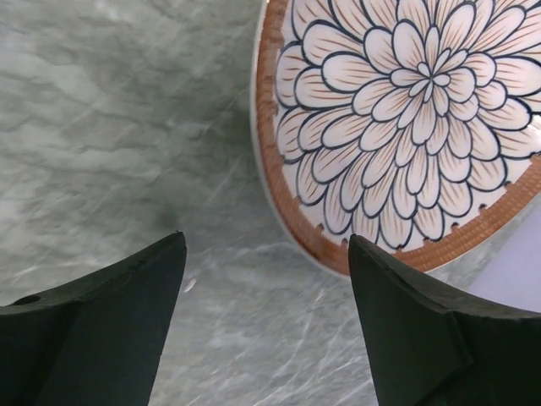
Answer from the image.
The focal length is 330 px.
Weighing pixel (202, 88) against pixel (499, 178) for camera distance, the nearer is pixel (202, 88).
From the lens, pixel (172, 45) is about 12.0 centimetres away.
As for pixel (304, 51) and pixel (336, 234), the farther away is pixel (336, 234).
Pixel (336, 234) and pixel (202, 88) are 9.1 centimetres apart.
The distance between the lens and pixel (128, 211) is 14.2 centimetres.
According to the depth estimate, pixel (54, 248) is 13.7 centimetres from the camera.
